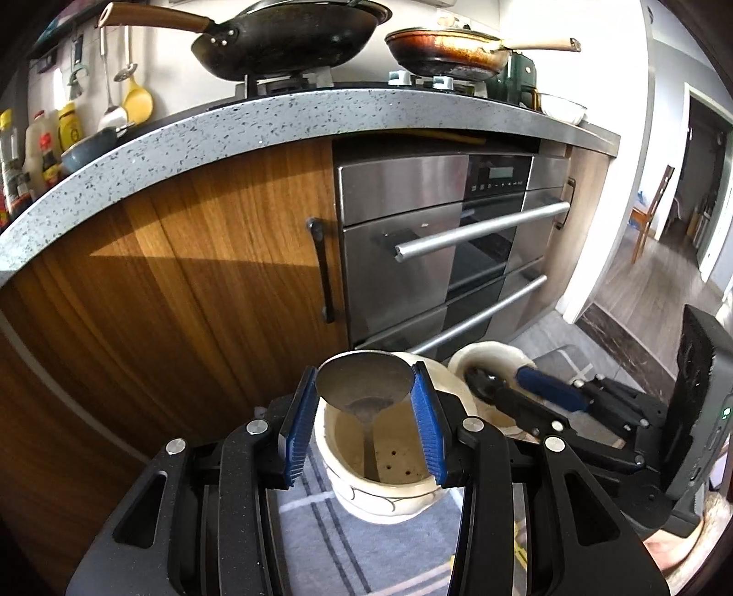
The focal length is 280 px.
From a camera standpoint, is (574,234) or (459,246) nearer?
(459,246)

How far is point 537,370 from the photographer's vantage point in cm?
17.1

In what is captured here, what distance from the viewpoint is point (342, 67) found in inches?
24.47

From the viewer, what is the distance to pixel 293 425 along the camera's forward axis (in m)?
0.080

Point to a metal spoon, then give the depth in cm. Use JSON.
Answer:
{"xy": [364, 390], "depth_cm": 10.8}

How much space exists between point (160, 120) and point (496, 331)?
1.115 meters

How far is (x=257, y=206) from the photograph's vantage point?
25.3 cm

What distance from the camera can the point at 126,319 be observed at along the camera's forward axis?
23.1cm

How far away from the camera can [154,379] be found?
29.3 cm

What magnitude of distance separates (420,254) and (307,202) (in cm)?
15.3

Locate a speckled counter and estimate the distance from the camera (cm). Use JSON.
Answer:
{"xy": [229, 124], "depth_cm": 17.0}

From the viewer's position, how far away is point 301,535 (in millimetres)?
190

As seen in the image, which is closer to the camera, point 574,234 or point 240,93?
point 240,93

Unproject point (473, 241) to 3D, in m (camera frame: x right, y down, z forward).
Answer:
(0.189, -0.109, 0.464)

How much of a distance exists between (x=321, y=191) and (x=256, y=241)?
0.086 m

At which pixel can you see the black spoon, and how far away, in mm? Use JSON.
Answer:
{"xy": [481, 383], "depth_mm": 184}

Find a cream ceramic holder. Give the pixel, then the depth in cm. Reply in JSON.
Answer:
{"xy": [380, 491], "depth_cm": 10.7}

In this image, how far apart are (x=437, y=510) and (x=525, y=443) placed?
0.203 metres

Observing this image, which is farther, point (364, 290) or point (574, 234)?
point (574, 234)

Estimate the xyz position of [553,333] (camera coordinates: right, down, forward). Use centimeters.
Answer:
(78.7, 13.0, 100.1)

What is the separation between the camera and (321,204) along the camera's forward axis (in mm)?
289
